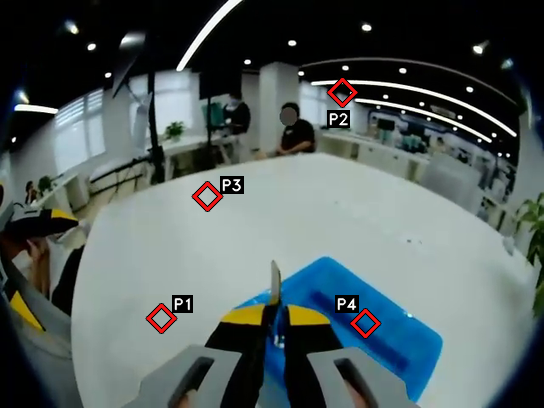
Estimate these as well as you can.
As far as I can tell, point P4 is 15.3 cm from the camera.
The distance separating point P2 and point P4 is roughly 619.9 cm.
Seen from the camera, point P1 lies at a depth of 16.2 cm.
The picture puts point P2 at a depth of 438.3 cm.
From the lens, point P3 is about 46.1 cm away.
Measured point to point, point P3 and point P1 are 35.1 cm apart.
